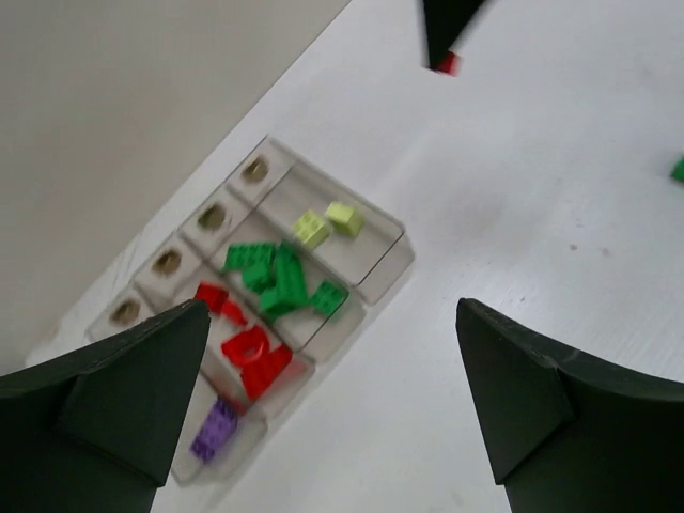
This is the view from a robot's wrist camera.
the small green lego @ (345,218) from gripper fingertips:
317 mm
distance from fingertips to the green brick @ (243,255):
382 mm
